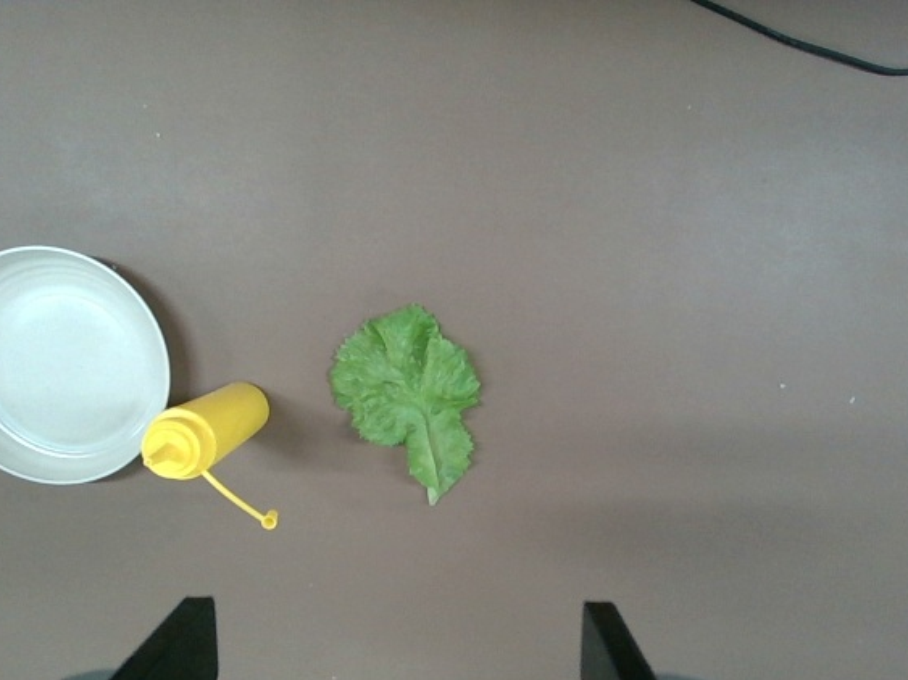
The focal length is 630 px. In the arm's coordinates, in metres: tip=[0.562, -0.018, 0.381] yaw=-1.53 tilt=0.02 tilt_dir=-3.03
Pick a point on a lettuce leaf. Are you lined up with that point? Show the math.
Lettuce leaf: at (404, 382)
Spot straight below the gripper: (428, 402)
Error right in the picture ≈ -0.020 m
Error up in the picture ≈ 0.017 m
Picture right, in the arm's axes = (cos(yaw), sin(yaw)) = (cos(-1.53), sin(-1.53)) = (0.041, -0.999)
Picture up, in the arm's axes = (-sin(yaw), cos(yaw)) = (0.999, 0.041)
Move = error right × picture right + error up × picture up = -0.020 × (0.041, -0.999) + 0.017 × (0.999, 0.041) = (0.016, 0.021) m
New position = tip + move = (0.562, -0.018) + (0.016, 0.021) = (0.578, 0.003) m
Distance to move = √(0.016² + 0.021²) = 0.026 m
Lined up (within 0.02 m)? 0.026 ≥ 0.02, so no
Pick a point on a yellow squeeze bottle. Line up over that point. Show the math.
Yellow squeeze bottle: at (195, 434)
Spot straight below the gripper: (428, 402)
Error right in the picture ≈ -0.145 m
Error up in the picture ≈ 0.002 m
Picture right, in the arm's axes = (cos(yaw), sin(yaw)) = (cos(-1.53), sin(-1.53)) = (0.041, -0.999)
Picture up, in the arm's axes = (-sin(yaw), cos(yaw)) = (0.999, 0.041)
Move = error right × picture right + error up × picture up = -0.145 × (0.041, -0.999) + 0.002 × (0.999, 0.041) = (-0.004, 0.145) m
New position = tip + move = (0.562, -0.018) + (-0.004, 0.145) = (0.558, 0.127) m
Distance to move = √((-0.004)² + 0.145²) = 0.145 m
Lined up before the move (within 0.02 m)? 0.145 ≥ 0.02, so no
